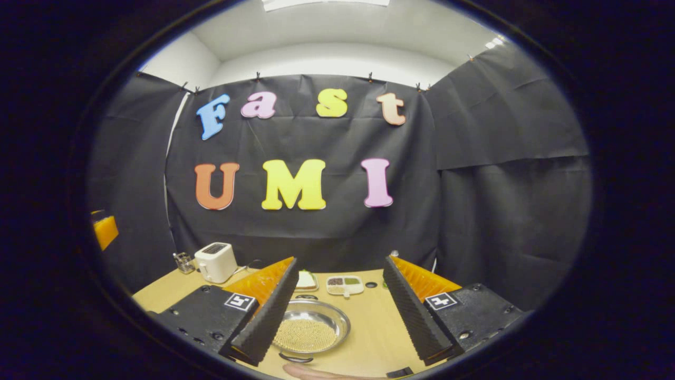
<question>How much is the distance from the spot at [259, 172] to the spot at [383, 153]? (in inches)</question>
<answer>My estimate is 29.1 in.</answer>
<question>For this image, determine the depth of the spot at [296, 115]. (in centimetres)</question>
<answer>I'd estimate 94.2 cm.</answer>
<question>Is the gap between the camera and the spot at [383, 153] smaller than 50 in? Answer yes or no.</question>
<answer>Yes</answer>
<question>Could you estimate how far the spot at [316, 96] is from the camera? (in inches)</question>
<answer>37.7 in, roughly.</answer>
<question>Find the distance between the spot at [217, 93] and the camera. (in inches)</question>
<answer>Estimated at 31.6 in.</answer>
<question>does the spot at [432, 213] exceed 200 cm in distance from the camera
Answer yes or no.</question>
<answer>No</answer>
